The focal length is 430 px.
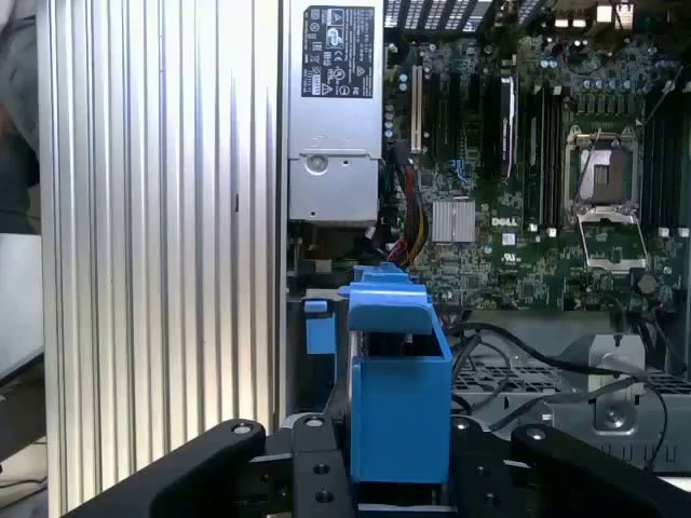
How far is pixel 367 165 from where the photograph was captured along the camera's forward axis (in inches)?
11.85

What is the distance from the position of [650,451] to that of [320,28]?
1.448 feet

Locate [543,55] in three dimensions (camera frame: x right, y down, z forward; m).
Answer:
(0.203, -0.214, 0.432)

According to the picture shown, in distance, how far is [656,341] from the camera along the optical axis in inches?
17.62

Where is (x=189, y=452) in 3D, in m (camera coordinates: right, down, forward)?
(-0.033, 0.040, 0.091)

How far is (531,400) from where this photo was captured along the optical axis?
352 millimetres

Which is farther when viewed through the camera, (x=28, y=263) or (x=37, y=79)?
(x=28, y=263)

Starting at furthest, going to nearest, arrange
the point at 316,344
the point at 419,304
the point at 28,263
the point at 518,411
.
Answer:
1. the point at 28,263
2. the point at 518,411
3. the point at 316,344
4. the point at 419,304

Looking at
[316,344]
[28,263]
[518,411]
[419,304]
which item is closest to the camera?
[419,304]

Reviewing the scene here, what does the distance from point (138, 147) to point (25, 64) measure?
6.61 inches

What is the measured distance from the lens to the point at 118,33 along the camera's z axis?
44.8cm

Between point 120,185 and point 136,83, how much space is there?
0.358ft

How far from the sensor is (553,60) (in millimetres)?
432

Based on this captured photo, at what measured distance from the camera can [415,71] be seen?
0.429 metres

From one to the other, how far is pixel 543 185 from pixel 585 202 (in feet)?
0.171

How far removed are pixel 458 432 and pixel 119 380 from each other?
45.1 centimetres

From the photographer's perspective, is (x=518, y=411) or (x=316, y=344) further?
(x=518, y=411)

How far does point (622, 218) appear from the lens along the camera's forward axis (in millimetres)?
437

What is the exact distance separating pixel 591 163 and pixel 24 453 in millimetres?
813

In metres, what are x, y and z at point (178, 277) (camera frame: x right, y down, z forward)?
(-0.177, 0.014, 0.455)

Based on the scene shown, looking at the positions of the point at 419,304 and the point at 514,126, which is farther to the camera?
the point at 514,126

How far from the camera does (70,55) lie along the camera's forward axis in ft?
1.471

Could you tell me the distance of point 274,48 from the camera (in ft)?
1.495
